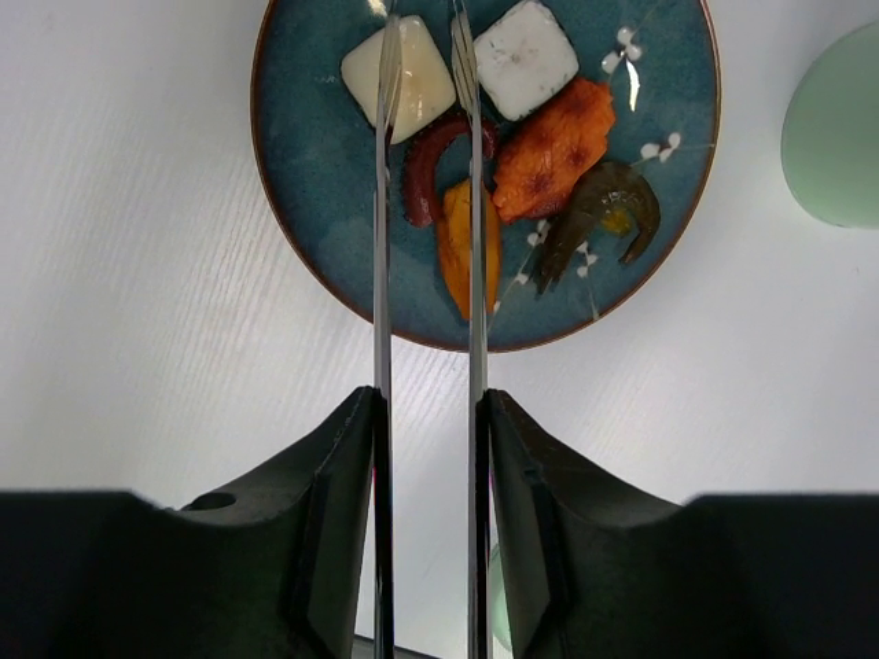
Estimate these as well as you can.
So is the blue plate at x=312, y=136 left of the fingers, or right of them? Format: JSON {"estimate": "left"}
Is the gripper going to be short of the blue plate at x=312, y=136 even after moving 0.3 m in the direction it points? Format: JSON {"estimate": false}
